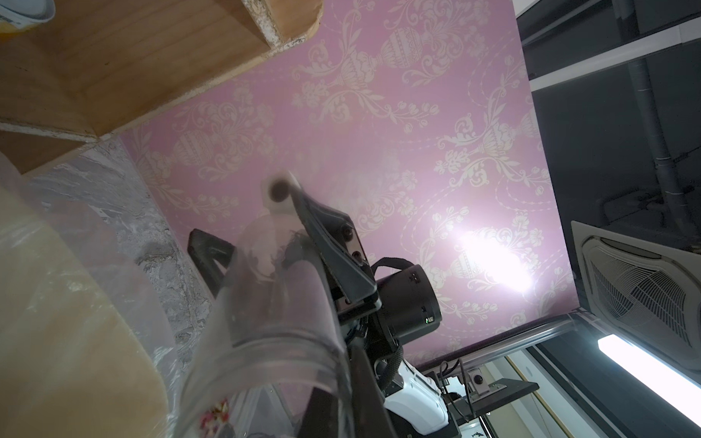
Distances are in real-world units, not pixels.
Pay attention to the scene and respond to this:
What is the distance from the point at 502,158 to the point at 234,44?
66.9cm

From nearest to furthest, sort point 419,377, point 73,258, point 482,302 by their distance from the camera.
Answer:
point 73,258
point 419,377
point 482,302

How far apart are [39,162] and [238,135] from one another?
40.2 cm

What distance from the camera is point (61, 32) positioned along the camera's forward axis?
0.809ft

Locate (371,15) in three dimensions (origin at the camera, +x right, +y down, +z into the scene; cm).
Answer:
(4.8, -44.1, 59.2)

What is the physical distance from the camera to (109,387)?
167 mm

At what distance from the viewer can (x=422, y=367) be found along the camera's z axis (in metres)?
0.803

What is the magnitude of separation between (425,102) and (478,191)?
0.262 m

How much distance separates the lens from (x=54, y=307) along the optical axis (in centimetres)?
14.6

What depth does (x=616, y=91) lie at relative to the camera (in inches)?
72.47

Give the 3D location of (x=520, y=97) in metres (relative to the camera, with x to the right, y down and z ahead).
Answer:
(0.424, -0.283, 0.649)

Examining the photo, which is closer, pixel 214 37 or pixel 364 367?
pixel 364 367

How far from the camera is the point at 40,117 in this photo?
0.214 metres

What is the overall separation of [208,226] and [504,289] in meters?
0.854

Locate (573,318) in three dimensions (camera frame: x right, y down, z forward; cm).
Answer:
(63.9, 26.7, 75.6)

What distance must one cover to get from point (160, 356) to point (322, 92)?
58.8 centimetres

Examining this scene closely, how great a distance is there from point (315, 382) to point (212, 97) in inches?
27.98

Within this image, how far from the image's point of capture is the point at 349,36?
600 millimetres

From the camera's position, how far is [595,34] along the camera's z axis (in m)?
1.800

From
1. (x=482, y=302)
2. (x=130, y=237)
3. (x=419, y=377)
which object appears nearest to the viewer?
(x=419, y=377)

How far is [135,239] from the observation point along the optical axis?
1.674 ft

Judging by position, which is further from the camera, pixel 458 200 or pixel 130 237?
pixel 458 200

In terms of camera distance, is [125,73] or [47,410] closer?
[47,410]
